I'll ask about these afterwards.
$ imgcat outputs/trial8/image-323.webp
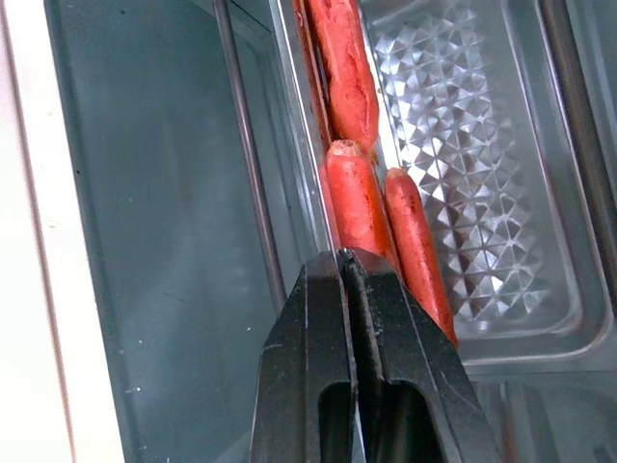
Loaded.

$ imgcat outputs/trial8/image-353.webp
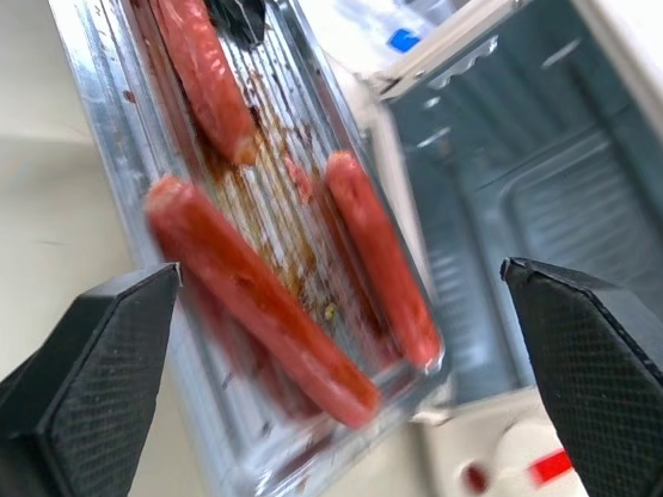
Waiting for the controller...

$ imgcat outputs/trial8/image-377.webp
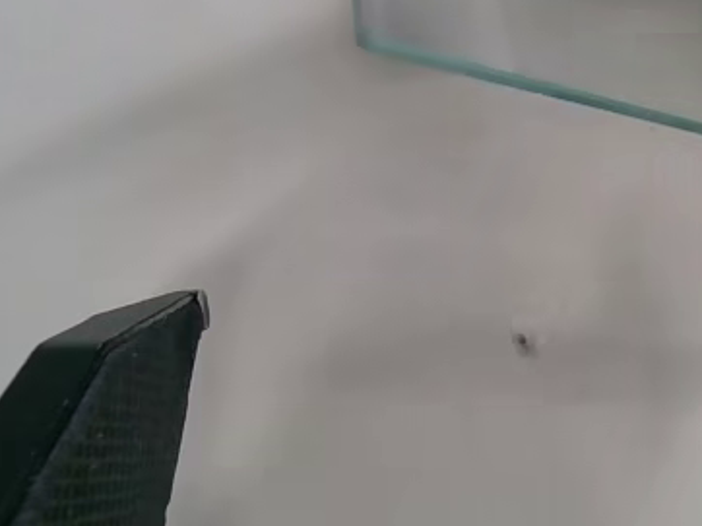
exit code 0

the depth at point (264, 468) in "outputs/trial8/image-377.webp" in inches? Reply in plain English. The camera sees point (264, 468) in "outputs/trial8/image-377.webp" at a depth of 4.4 in.
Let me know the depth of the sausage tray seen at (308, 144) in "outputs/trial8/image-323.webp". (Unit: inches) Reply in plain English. The range from the camera to the sausage tray seen at (308, 144) in "outputs/trial8/image-323.webp" is 4.4 in.
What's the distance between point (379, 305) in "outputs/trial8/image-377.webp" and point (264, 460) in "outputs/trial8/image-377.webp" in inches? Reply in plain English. The real-world distance between point (379, 305) in "outputs/trial8/image-377.webp" and point (264, 460) in "outputs/trial8/image-377.webp" is approximately 1.6 in.
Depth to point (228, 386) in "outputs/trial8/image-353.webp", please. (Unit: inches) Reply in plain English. Measured from the camera, point (228, 386) in "outputs/trial8/image-353.webp" is 5.7 in away.
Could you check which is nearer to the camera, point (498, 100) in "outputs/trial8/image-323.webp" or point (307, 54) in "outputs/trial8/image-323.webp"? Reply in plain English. In the depth comparison of point (498, 100) in "outputs/trial8/image-323.webp" and point (307, 54) in "outputs/trial8/image-323.webp", the closer one is point (307, 54) in "outputs/trial8/image-323.webp".
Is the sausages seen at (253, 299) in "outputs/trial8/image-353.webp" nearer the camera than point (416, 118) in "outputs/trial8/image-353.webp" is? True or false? true
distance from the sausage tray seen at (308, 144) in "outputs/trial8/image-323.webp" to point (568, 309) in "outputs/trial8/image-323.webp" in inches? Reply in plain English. The sausage tray seen at (308, 144) in "outputs/trial8/image-323.webp" and point (568, 309) in "outputs/trial8/image-323.webp" are 6.8 in apart.
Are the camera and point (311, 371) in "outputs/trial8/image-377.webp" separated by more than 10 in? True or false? false
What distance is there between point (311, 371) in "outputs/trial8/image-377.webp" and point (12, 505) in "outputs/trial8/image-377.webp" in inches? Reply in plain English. The distance from point (311, 371) in "outputs/trial8/image-377.webp" to point (12, 505) in "outputs/trial8/image-377.webp" is 2.8 in.
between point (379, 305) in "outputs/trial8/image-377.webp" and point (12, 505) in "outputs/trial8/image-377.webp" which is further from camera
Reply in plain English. Checking point (379, 305) in "outputs/trial8/image-377.webp" against point (12, 505) in "outputs/trial8/image-377.webp", the farther from the camera turns out to be point (379, 305) in "outputs/trial8/image-377.webp".
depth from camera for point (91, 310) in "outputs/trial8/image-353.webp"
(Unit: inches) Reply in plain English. Point (91, 310) in "outputs/trial8/image-353.webp" sits 2.8 in from the camera.
